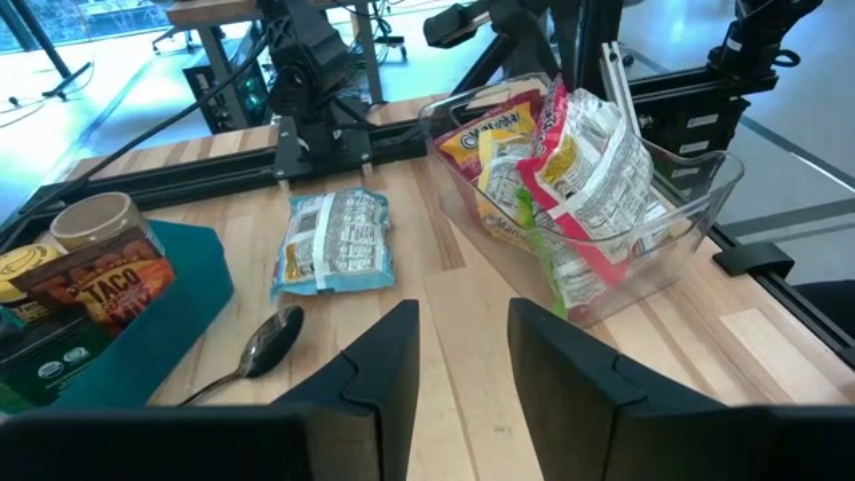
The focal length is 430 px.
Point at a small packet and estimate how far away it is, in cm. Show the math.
Pixel: (334, 259)
Edges: (282, 245), (382, 237)
Span in the image = √((382 - 282)² + (245 - 237)²) = 100 px
True span ≈ 9.7 cm
Depth = focal length × true span / span in the image = 430 × 9.7 / 100 = 41.7 cm
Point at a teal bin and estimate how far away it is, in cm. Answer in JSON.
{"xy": [120, 381], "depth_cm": 31.2}
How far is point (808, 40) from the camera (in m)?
2.811
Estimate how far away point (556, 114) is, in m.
0.314
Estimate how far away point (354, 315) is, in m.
0.386
